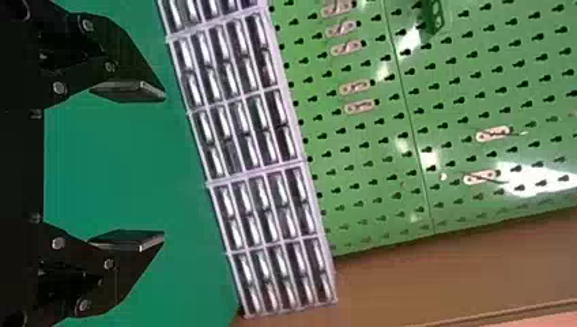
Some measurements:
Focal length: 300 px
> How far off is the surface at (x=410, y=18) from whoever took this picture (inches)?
28
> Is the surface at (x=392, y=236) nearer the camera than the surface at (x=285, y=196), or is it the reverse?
surface at (x=285, y=196)
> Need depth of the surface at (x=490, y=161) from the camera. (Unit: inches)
29
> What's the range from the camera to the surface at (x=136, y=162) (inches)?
19
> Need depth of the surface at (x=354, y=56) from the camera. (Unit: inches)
29
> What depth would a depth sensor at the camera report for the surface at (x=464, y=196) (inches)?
30
